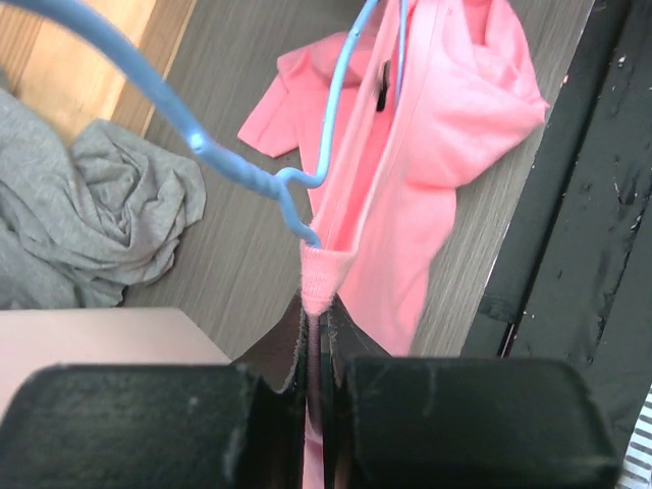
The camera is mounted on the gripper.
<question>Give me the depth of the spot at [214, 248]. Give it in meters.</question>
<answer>0.423m</answer>
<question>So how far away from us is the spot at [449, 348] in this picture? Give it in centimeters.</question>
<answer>35.1cm</answer>
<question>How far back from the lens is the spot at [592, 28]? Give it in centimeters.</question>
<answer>35.8cm</answer>
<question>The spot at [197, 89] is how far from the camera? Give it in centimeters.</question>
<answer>45.6cm</answer>
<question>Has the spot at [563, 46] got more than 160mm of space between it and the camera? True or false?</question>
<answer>true</answer>
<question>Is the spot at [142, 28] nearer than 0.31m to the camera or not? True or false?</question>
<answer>false</answer>
